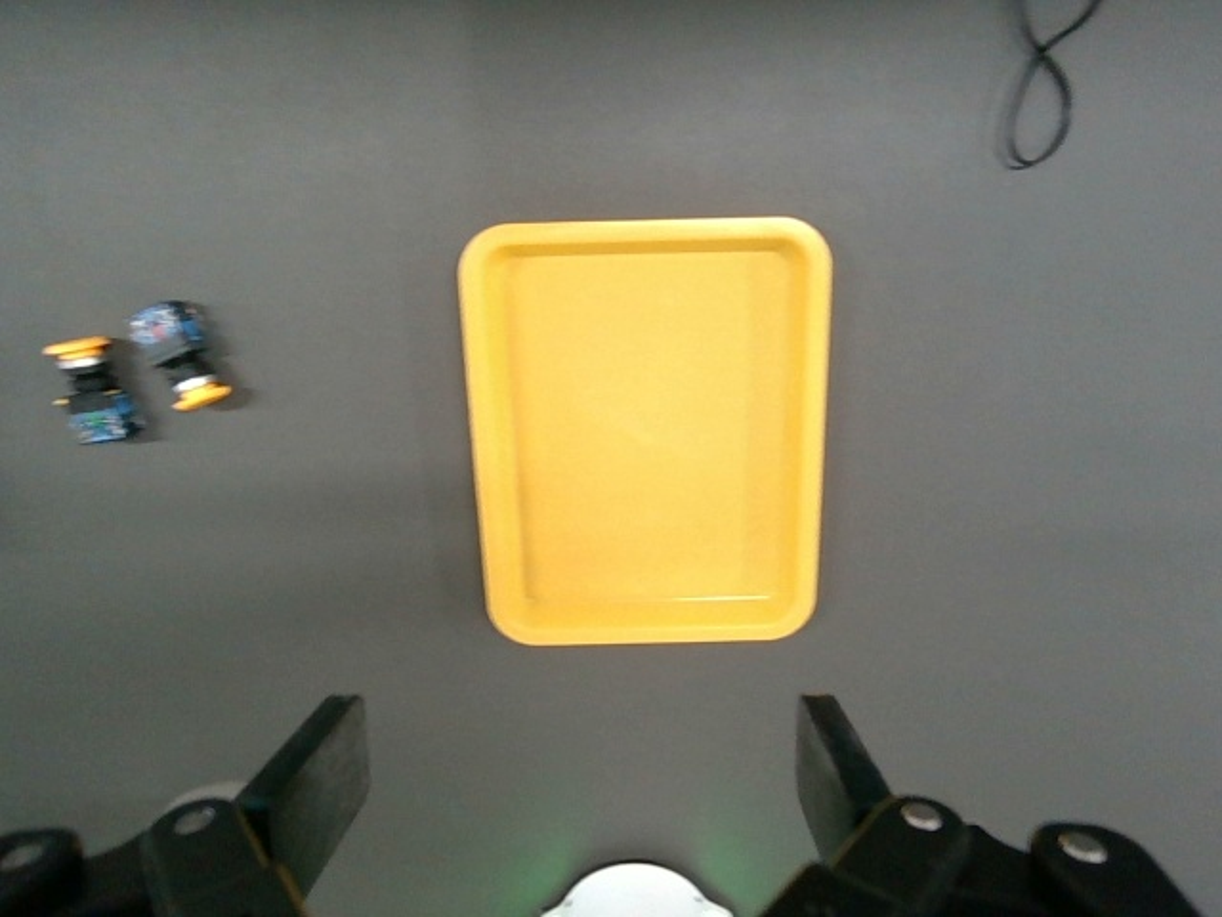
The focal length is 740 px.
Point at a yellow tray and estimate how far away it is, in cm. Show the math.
Position in the image: (646, 358)
Edge pixels: (643, 222), (653, 641)
Span in the image = √((653 - 643)² + (641 - 222)²) = 419 px
Real span ≈ 33.1 cm
Depth = focal length · real span / span in the image = 740 · 33.1 / 419 = 58.5 cm
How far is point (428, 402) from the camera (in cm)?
58.7
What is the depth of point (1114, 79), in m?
0.519
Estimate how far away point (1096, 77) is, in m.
0.518
